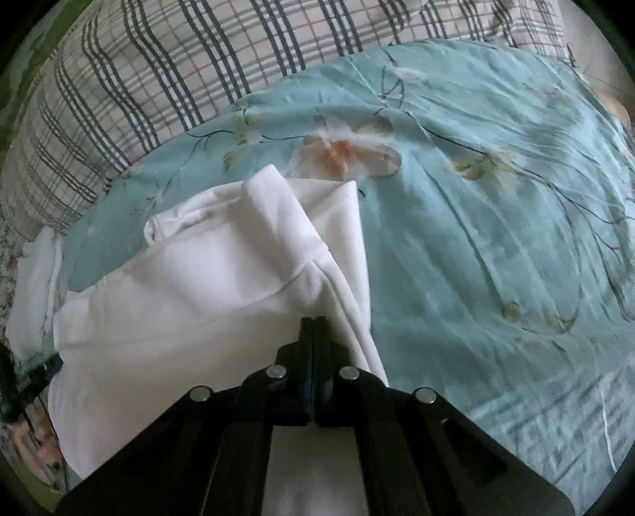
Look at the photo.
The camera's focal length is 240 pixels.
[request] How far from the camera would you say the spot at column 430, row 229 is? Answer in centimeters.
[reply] ~11.7 cm
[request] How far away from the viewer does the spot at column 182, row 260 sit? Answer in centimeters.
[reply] ~14.5 cm
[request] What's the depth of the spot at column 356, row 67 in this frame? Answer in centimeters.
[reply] ~20.1 cm
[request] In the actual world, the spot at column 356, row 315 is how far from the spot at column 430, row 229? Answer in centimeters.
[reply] ~6.0 cm
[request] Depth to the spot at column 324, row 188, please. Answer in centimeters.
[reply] ~13.9 cm
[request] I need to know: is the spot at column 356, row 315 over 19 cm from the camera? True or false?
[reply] false
